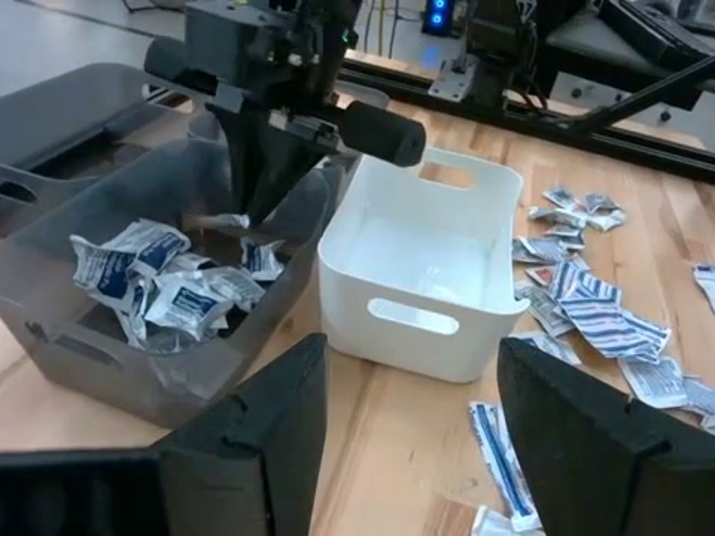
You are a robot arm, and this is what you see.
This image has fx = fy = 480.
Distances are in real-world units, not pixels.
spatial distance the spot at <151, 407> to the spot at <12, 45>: 338 cm.
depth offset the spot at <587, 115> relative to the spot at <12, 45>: -212 cm.
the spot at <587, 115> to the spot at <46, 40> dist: 331 cm.
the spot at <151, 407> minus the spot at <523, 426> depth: 19 cm.
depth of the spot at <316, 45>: 29 cm.
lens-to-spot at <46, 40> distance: 291 cm.
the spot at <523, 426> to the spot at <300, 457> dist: 4 cm.
